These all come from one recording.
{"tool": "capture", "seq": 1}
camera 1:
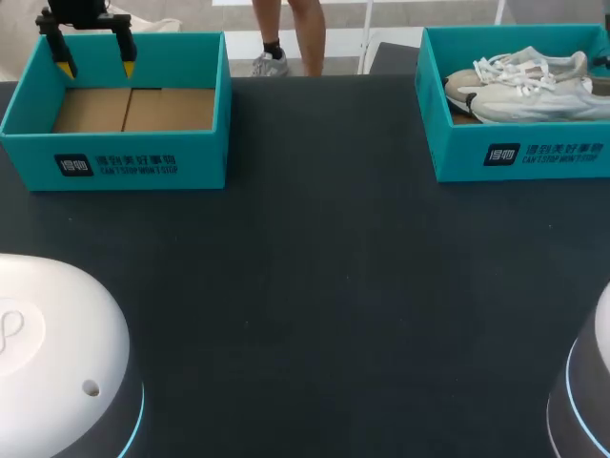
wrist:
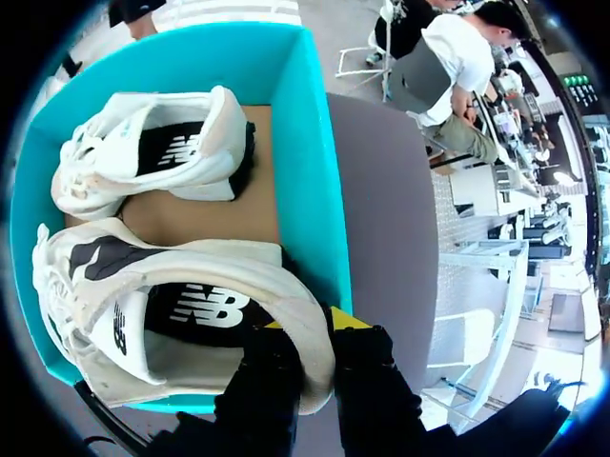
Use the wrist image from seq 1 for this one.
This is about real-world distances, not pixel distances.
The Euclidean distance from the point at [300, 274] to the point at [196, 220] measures 134 millimeters.
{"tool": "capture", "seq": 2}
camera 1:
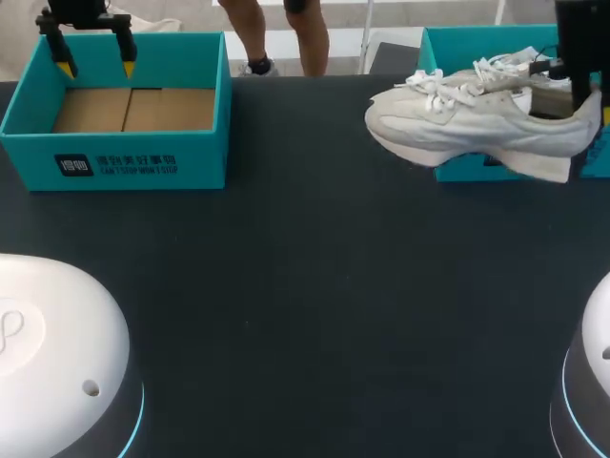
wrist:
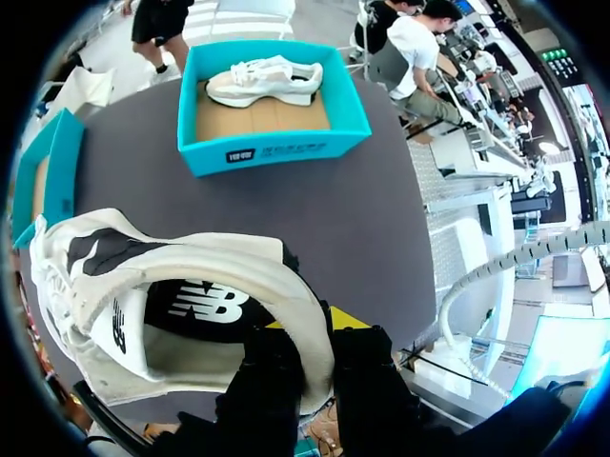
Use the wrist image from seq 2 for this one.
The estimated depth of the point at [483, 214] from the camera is 2319 millimeters.
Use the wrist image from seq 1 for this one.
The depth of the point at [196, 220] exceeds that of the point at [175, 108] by 79 millimeters.
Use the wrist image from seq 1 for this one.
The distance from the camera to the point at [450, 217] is 1641 millimeters.
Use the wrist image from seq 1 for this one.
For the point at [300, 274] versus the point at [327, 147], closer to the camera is the point at [327, 147].
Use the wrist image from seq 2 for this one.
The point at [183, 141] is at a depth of 241 millimeters.
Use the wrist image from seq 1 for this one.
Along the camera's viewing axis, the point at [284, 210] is 206 millimeters out.
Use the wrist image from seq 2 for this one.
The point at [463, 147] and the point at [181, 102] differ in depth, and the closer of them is the point at [181, 102].
